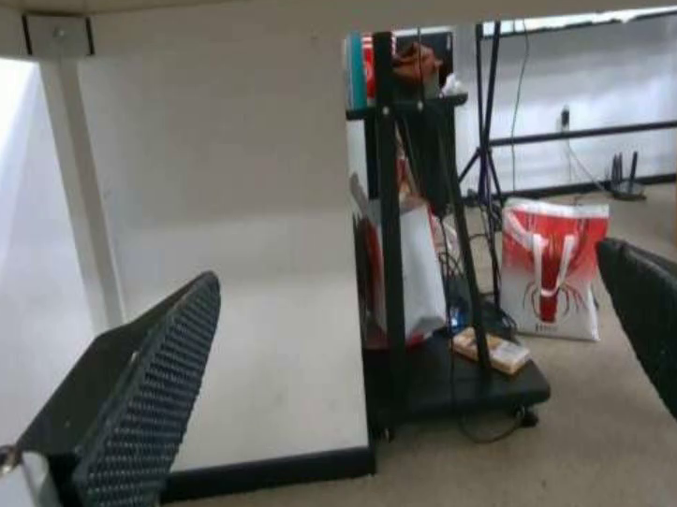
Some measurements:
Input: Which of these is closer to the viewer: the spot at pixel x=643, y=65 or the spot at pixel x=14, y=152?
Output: spot at pixel x=14, y=152
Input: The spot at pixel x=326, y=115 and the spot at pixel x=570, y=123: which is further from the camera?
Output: spot at pixel x=570, y=123
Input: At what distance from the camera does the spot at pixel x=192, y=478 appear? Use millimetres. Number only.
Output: 955
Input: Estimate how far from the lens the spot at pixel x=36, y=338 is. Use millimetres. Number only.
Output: 903
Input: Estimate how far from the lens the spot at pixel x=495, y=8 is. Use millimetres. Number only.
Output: 668
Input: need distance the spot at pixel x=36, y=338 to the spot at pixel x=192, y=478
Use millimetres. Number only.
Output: 361
